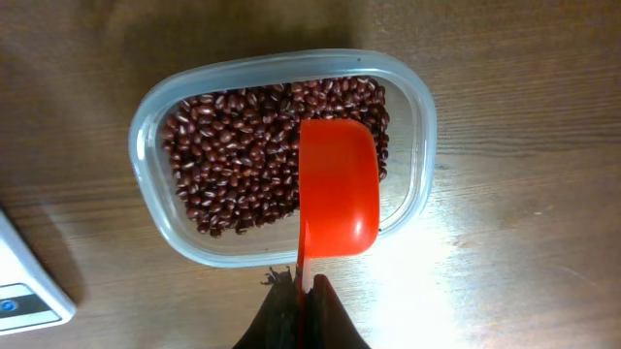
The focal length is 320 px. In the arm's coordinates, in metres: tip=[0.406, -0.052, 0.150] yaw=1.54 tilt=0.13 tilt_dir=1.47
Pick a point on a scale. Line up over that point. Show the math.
Scale: at (37, 306)
Spot straight below the gripper: (285, 152)
Gap right in the image ≈ -0.213 m
Gap up in the image ≈ -0.144 m
Image right, in the arm's axes = (cos(yaw), sin(yaw)) = (cos(1.54), sin(1.54)) = (0.031, 1.000)
Image up, in the arm's axes = (-sin(yaw), cos(yaw)) = (-1.000, 0.031)
Move = gap right · image right + gap up · image up = -0.213 · (0.031, 1.000) + (-0.144) · (-1.000, 0.031) = (0.137, -0.217) m
New position = tip + move = (0.406, -0.052) + (0.137, -0.217) = (0.543, -0.269) m
Distance to move = √(0.137² + (-0.217)²) = 0.257 m
Lined up to begin with (within 0.02 m)? 0.257 ≥ 0.02, so no
